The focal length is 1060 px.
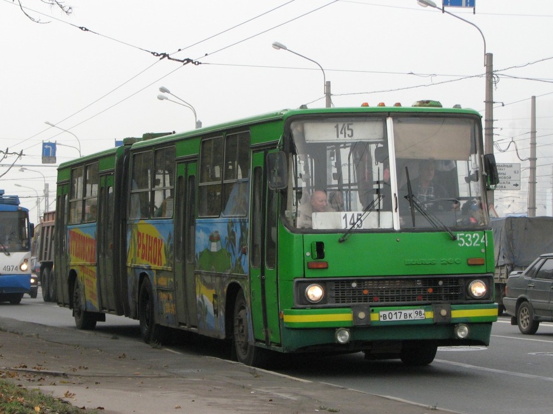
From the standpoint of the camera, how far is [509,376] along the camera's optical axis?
12086mm

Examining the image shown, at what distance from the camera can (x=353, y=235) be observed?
1123 centimetres

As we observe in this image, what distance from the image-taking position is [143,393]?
9.66m

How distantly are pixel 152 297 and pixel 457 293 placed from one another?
618cm

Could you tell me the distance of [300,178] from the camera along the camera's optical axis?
11320 mm

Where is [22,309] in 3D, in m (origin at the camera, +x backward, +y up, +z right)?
(-29.94, -2.88, -7.13)

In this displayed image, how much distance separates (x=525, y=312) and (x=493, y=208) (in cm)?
592

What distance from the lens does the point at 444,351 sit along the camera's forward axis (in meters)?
15.4

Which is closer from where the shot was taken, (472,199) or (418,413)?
(418,413)

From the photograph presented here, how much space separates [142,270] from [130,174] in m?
1.77

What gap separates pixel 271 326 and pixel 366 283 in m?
1.21

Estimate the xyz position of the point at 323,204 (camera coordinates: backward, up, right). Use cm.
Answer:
(-1129, 3, 50)

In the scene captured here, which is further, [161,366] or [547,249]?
[547,249]

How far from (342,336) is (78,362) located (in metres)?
3.46

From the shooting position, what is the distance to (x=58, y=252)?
22.1 meters

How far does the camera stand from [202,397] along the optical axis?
9.48 m

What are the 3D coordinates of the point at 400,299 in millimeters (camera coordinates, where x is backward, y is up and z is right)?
(-11352, -993, 1322)

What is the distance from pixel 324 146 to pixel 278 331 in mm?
2055

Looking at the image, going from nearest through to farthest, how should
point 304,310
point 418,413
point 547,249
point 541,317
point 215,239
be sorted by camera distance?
point 418,413
point 304,310
point 215,239
point 541,317
point 547,249

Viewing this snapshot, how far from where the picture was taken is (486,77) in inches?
1145

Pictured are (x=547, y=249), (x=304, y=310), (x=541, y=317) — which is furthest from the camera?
(x=547, y=249)

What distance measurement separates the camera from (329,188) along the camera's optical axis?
11.3 metres

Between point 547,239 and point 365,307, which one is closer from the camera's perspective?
point 365,307
